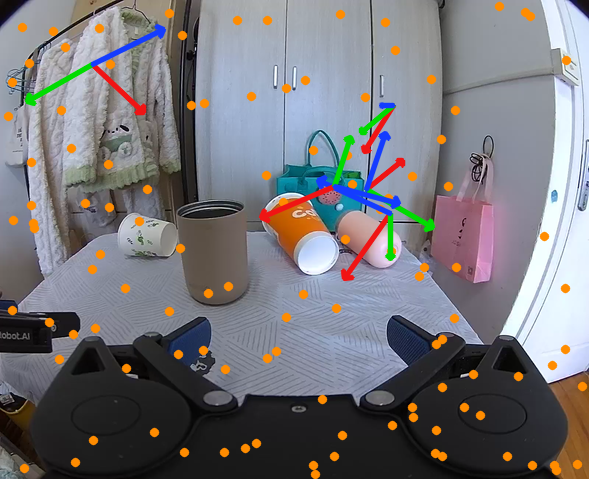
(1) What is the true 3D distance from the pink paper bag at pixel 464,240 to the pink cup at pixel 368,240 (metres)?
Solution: 0.66
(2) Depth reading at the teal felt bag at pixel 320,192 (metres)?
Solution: 0.87
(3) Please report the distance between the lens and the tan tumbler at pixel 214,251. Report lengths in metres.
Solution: 0.26
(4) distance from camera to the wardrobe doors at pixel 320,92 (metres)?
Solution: 0.93
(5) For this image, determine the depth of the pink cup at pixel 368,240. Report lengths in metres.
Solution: 0.38
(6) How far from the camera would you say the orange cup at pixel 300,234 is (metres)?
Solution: 0.36
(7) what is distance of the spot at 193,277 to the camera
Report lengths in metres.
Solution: 0.28
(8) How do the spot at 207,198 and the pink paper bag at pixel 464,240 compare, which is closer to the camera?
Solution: pink paper bag at pixel 464,240
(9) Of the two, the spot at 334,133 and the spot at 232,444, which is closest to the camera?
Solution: spot at 232,444
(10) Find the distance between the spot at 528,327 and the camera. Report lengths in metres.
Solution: 0.66
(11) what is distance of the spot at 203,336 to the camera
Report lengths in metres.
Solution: 0.12
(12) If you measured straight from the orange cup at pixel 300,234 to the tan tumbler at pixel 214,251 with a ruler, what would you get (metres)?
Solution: 0.13
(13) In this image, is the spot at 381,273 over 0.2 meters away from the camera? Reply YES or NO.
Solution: YES
